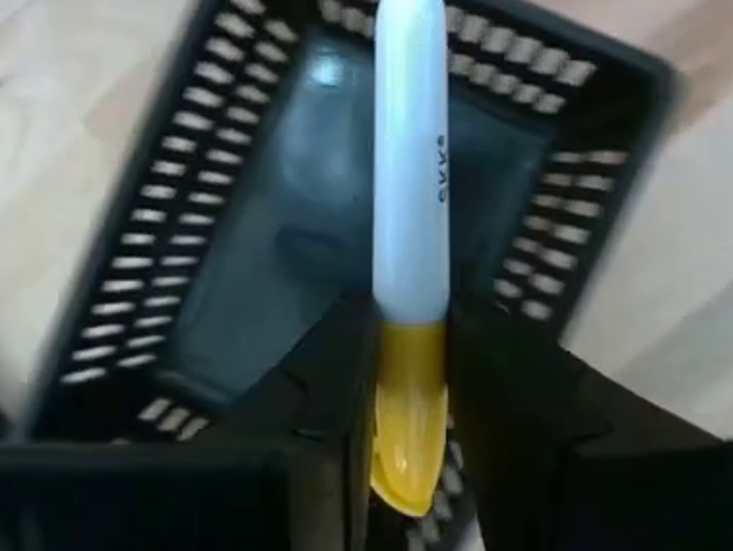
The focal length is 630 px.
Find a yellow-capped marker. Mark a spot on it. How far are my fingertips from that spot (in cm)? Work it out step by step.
Where the fingertips would meet: pixel (415, 319), depth ≈ 11.0 cm
Yellow-capped marker: pixel (410, 187), depth ≈ 9.7 cm
Ahead = object depth - fingertip depth = 9.7 - 11.0 = -1.3 cm
Right of the fingertips ≈ -0.2 cm
Down from the fingertips ≈ -2.3 cm
Total distance = √(ahead² + right² + down²) = √((-1.3)² + (-0.2)² + (-2.3)²) = 2.6 cm
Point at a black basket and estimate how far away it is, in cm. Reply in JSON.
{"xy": [198, 224], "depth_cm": 19.4}
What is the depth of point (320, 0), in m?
0.183
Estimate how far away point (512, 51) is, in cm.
16.3
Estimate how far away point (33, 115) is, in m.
0.215
